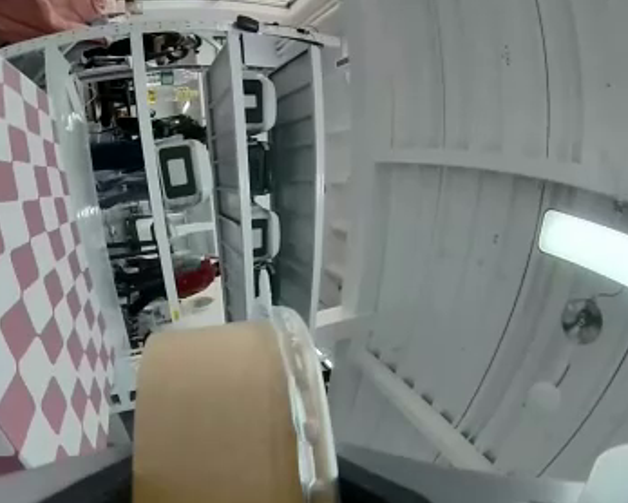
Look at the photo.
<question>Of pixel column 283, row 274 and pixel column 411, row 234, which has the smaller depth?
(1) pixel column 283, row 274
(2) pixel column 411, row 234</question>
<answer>(1) pixel column 283, row 274</answer>
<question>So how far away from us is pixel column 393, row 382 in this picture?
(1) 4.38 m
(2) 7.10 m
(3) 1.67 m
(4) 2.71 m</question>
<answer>(4) 2.71 m</answer>
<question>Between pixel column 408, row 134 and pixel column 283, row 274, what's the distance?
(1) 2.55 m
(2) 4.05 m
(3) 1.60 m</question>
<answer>(3) 1.60 m</answer>
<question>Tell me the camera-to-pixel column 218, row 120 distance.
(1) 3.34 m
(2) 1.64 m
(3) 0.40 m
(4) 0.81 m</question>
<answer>(2) 1.64 m</answer>
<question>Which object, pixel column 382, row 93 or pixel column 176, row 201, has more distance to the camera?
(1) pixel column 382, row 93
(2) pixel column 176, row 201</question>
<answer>(1) pixel column 382, row 93</answer>
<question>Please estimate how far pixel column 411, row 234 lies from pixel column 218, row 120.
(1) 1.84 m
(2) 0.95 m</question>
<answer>(1) 1.84 m</answer>
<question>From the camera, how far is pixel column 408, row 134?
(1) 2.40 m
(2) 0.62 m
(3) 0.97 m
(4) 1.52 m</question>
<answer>(1) 2.40 m</answer>
